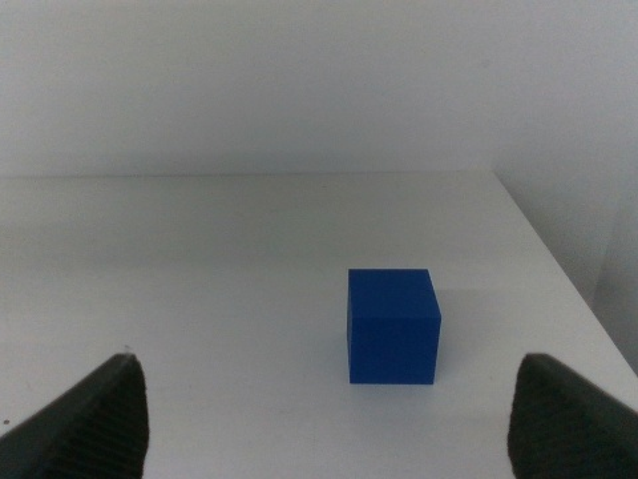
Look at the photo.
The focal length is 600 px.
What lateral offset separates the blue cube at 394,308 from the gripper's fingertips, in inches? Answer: right 1.8 in
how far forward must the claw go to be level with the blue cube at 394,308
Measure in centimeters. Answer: 20.0 cm
